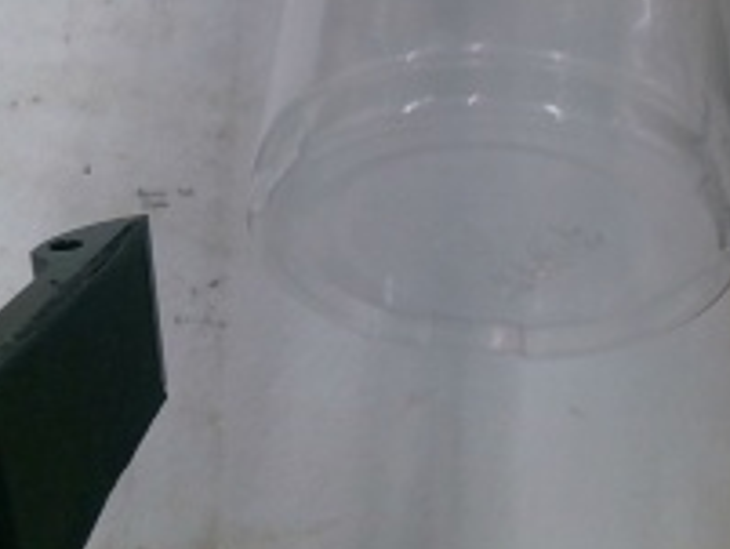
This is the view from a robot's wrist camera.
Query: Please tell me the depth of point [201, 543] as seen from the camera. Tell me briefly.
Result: The camera is separated from point [201, 543] by 204 mm.
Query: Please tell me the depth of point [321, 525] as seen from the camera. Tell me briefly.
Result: The camera is separated from point [321, 525] by 204 mm.
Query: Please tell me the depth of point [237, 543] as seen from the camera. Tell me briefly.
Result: The camera is separated from point [237, 543] by 204 mm.
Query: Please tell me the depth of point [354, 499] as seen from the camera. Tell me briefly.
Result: The camera is separated from point [354, 499] by 206 mm.
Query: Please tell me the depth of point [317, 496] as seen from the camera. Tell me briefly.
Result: The camera is separated from point [317, 496] by 206 mm.
